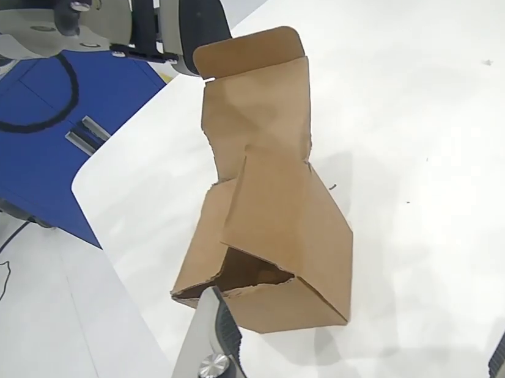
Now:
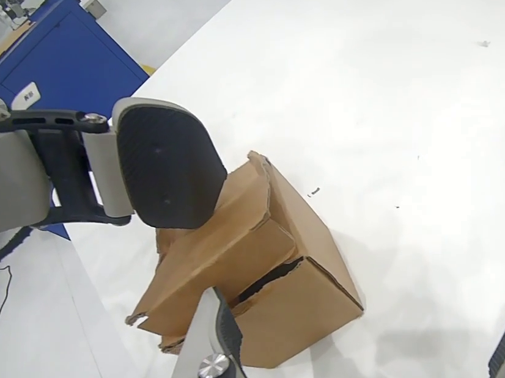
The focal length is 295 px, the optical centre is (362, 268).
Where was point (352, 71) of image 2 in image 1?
[367, 82]
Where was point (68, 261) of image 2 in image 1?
[69, 258]
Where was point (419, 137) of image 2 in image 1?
[428, 142]
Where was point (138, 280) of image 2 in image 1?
[162, 264]
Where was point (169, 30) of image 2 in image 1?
hidden
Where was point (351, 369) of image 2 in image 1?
[365, 341]
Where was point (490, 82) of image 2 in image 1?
[492, 97]
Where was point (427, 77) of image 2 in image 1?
[436, 90]
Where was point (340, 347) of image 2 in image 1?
[355, 323]
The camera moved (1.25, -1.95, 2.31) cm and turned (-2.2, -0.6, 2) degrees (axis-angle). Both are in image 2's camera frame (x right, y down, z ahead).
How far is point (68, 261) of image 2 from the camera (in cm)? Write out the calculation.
Same point in image 1: (69, 258)
Lens distortion: too large to triangulate
Depth by eye ~ 151.3 cm
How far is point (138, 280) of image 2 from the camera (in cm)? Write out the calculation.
Same point in image 1: (162, 264)
Lens distortion: too large to triangulate
Depth by eye ~ 26.6 cm
